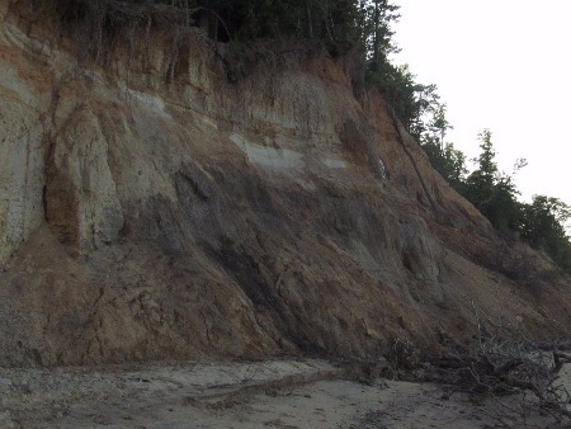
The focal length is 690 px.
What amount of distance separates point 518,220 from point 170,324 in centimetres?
3089

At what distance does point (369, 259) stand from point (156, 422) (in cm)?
1116

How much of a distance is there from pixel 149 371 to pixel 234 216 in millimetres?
5514

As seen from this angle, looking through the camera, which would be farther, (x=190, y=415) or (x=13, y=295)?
(x=13, y=295)

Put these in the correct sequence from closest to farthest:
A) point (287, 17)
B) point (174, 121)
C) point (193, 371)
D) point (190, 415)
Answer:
point (190, 415) < point (193, 371) < point (174, 121) < point (287, 17)

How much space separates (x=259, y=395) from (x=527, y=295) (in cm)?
1814

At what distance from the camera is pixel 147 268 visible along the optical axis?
39.4 ft

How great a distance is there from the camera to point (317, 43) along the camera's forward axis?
21.4m

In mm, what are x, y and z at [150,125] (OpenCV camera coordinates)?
(-2818, -1878, 14460)

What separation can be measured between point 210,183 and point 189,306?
3697mm

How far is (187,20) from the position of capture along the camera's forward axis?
1675cm

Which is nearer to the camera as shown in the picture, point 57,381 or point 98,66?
point 57,381

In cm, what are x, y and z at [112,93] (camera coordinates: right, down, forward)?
(-346, -243, 1385)

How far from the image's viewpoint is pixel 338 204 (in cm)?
1861

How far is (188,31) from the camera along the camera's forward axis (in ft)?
52.3

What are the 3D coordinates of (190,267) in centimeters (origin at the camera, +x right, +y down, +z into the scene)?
(-170, 94, 1253)

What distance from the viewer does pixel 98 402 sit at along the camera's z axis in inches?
317

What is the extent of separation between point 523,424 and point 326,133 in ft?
37.4

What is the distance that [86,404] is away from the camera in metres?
7.93

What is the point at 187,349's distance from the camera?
1121 centimetres

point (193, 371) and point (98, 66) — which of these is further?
point (98, 66)

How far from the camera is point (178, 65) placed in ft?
51.8

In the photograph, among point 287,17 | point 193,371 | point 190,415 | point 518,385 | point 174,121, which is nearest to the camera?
point 190,415
